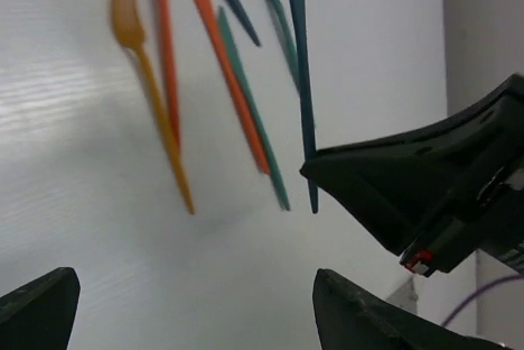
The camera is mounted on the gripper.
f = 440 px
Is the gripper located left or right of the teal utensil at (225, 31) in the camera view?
left
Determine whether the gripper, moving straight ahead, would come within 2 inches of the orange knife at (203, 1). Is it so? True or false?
true
